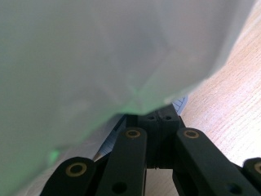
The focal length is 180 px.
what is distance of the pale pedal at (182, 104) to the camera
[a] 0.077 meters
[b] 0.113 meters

b

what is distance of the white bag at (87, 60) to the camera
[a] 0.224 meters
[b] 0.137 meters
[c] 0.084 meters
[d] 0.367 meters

b

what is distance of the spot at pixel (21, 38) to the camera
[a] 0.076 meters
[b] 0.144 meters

b

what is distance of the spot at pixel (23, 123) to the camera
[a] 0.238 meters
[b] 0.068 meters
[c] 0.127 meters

c

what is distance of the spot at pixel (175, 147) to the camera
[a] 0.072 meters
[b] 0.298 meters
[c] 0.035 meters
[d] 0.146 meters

a

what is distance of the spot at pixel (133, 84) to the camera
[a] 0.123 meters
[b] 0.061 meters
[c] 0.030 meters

a

